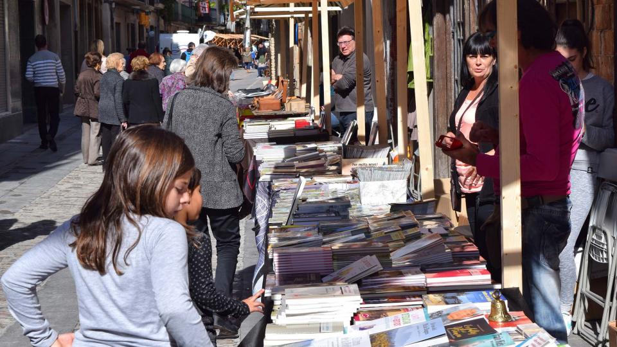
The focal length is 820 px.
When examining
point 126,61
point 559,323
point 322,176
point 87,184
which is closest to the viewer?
point 559,323

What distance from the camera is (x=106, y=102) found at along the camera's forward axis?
11266mm

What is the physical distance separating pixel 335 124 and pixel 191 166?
7.08 m

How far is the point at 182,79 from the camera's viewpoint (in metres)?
10.7

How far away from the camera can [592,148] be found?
4559 mm

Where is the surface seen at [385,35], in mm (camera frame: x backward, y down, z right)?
(-12250, -2070, 1157)

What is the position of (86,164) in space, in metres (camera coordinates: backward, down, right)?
(-12.84, -0.14, -3.48)

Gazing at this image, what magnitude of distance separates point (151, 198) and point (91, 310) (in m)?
0.36

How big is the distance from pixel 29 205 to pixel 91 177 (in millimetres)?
2155

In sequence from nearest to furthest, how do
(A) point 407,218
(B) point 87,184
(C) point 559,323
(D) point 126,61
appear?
(C) point 559,323 < (A) point 407,218 < (B) point 87,184 < (D) point 126,61

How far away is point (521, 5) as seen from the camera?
10.4 feet

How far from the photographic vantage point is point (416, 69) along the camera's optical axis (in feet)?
16.8

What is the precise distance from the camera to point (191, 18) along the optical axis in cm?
7519

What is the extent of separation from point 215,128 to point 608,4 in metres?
2.54

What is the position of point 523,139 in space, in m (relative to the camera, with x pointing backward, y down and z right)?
(-3.30, -0.14, 0.87)

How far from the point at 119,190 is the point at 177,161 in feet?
0.61

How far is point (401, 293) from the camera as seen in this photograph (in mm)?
3062

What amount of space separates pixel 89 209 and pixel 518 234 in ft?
5.38

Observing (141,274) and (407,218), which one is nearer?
(141,274)

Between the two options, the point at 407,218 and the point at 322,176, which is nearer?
the point at 407,218

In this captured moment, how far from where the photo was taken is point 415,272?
3.16 m

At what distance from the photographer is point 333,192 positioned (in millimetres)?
5062
